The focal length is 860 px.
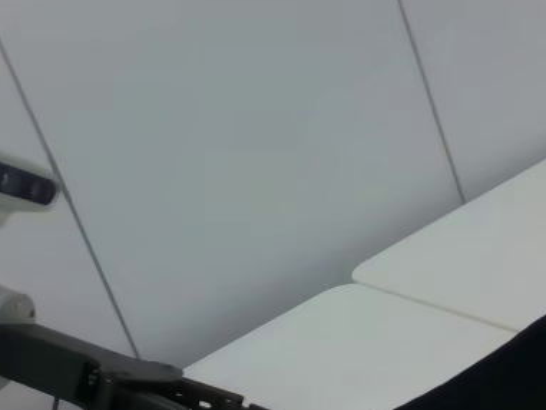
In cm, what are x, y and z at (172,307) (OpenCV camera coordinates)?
(-10.0, 10.3, 86.7)

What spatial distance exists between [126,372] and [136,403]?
0.019m

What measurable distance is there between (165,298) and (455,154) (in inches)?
13.92

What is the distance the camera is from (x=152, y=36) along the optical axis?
818 mm

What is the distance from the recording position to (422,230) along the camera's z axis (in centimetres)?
92.0

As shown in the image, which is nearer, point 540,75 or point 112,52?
point 112,52

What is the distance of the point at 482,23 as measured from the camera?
94.7cm

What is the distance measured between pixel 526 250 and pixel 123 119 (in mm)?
385

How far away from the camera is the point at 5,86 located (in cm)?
77.5

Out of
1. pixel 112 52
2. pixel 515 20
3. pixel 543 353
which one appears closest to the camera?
pixel 543 353

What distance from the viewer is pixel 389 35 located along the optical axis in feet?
2.982

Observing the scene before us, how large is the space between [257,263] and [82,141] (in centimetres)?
22.0

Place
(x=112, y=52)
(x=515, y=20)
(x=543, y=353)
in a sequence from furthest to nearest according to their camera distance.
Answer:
(x=515, y=20) → (x=112, y=52) → (x=543, y=353)

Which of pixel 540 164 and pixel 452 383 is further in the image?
pixel 540 164

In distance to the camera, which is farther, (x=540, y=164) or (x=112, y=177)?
(x=540, y=164)

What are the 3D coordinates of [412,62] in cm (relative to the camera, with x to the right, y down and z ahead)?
(14.6, -15.0, 92.4)

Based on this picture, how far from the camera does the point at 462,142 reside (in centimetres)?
96.3

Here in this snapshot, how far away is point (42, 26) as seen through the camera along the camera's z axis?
2.555 feet

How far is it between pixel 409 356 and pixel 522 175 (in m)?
0.356

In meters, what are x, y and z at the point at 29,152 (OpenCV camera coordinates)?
(-0.226, -0.048, 0.791)

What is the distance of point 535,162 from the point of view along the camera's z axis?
39.47 inches

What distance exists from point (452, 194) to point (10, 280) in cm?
47.8

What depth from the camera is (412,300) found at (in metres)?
0.775
